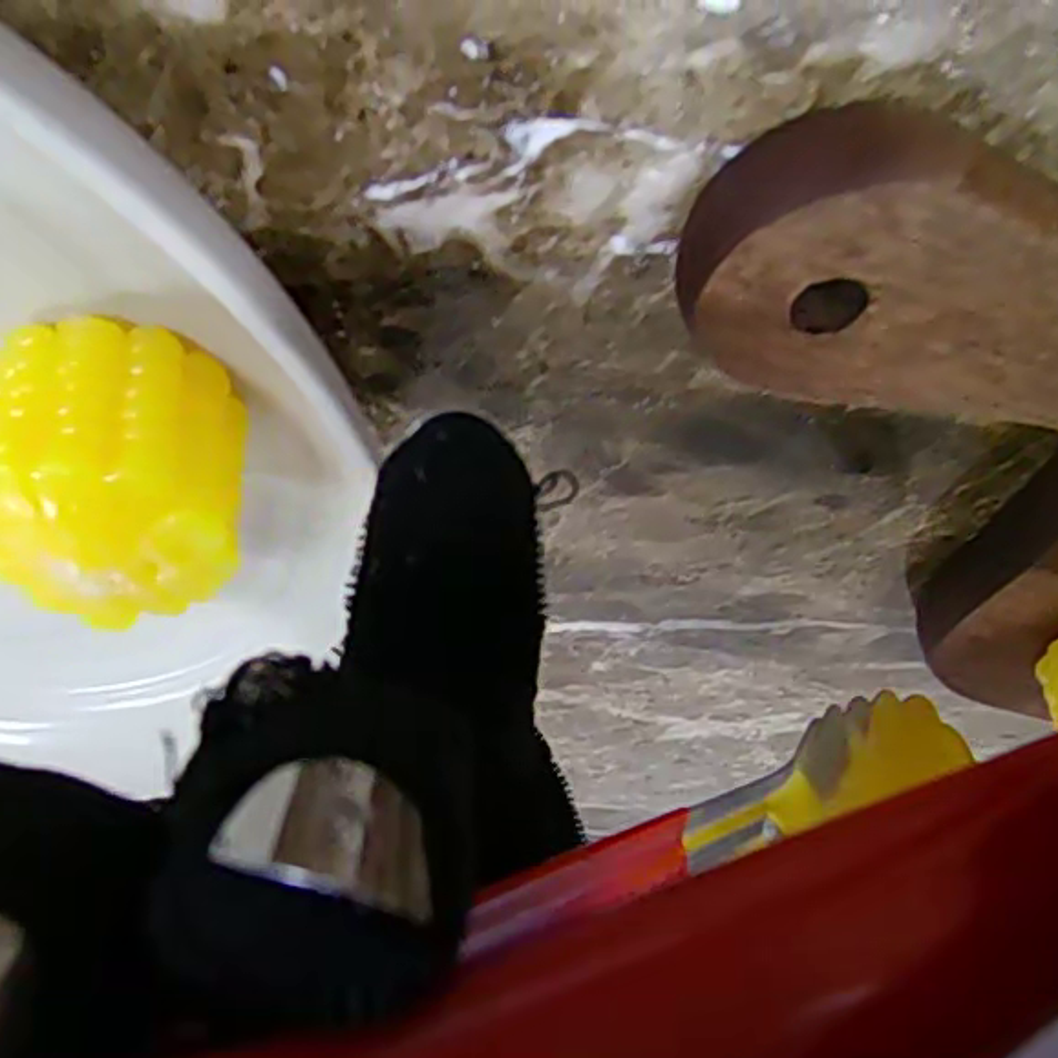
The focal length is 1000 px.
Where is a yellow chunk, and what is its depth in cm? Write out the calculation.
Pixel: (97, 481)
Edge pixels: (66, 612), (151, 325)
Apparent size = sqrt((151 - 66)**2 + (612 - 325)**2) = 299 px
Real size ~ 4.6 cm
Depth = focal length * real size / apparent size = 1000 * 4.6 / 299 = 15.4 cm
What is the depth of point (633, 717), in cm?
29.3
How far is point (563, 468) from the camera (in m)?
0.194
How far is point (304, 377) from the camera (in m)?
0.112
